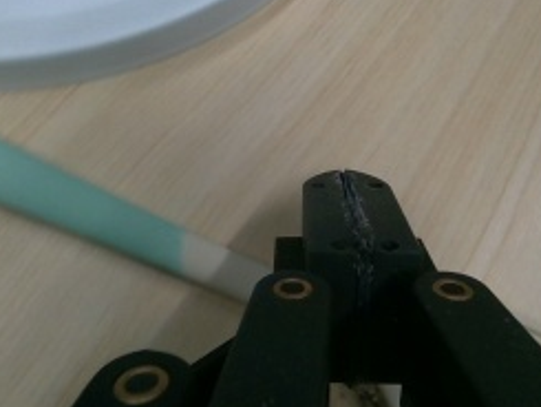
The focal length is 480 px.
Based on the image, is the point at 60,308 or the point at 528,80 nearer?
the point at 60,308

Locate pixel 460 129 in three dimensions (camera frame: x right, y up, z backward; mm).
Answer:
(51, 20, -125)

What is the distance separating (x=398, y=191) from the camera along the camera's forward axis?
0.390 feet

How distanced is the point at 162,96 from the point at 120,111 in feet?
0.036

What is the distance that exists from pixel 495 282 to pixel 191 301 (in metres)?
0.072

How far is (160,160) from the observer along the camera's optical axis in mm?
118

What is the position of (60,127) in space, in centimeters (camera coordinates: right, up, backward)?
(-5.1, 1.9, -12.0)

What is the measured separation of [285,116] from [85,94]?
51mm

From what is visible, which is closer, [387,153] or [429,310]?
[429,310]

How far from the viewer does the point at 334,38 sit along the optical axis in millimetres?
131

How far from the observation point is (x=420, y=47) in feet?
0.432

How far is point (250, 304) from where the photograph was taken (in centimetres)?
6.8

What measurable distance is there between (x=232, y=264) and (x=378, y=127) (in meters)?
0.052

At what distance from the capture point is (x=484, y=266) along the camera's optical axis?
0.373 feet

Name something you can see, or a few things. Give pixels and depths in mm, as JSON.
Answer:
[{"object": "mint-and-white utensil", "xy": [7, 175], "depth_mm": 112}]

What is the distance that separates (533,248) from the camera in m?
0.115

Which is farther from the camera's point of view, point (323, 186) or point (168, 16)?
point (168, 16)

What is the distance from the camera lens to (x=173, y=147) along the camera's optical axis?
12.0 cm
